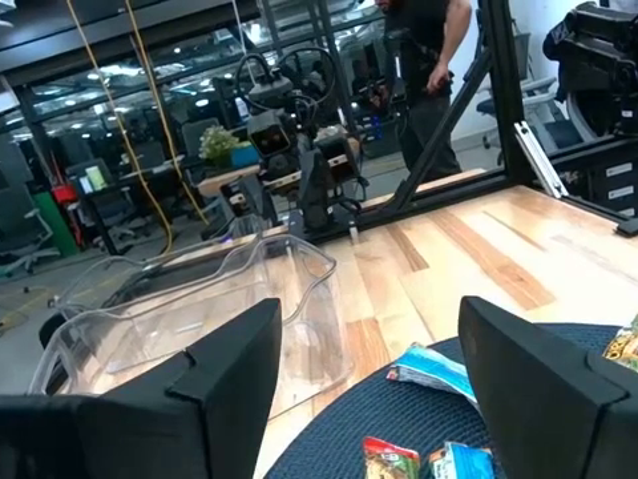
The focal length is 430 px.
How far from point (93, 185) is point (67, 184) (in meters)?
0.371

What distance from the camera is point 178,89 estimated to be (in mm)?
4091

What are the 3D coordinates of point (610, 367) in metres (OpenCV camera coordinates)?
(0.047, 0.021, 0.066)

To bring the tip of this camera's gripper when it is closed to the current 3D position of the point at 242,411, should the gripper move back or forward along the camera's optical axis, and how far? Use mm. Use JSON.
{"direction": "back", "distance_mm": 33}

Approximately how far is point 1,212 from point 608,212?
18.418 ft

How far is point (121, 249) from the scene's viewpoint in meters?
4.721

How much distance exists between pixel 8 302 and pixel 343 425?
4.687 metres

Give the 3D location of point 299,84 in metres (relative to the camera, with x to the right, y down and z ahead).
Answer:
(-0.028, -0.232, 0.647)

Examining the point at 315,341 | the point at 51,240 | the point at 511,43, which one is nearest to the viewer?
the point at 315,341

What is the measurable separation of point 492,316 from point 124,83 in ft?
15.391

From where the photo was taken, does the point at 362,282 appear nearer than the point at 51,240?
Yes

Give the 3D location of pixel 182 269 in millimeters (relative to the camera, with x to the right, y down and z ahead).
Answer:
(-251, 56, 803)

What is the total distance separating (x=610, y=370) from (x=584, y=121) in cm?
217.7

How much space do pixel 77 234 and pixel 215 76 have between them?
2349mm

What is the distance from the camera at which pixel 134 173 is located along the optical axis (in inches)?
171.32

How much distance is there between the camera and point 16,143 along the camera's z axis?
14.781ft

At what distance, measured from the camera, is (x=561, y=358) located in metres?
0.070

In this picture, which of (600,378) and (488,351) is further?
(488,351)

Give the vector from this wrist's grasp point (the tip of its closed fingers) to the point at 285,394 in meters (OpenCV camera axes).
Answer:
(-0.045, 0.124, 0.291)

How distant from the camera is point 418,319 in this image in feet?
1.478

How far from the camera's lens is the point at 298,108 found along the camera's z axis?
2.022 feet

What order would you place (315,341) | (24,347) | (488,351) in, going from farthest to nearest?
(24,347) → (315,341) → (488,351)

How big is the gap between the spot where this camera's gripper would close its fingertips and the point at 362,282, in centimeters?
46.6

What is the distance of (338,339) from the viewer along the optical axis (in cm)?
45.8

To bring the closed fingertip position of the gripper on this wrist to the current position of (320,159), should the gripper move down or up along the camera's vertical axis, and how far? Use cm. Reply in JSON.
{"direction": "up", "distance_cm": 12.7}

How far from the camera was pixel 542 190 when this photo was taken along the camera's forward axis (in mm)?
694

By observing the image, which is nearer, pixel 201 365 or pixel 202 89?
pixel 201 365
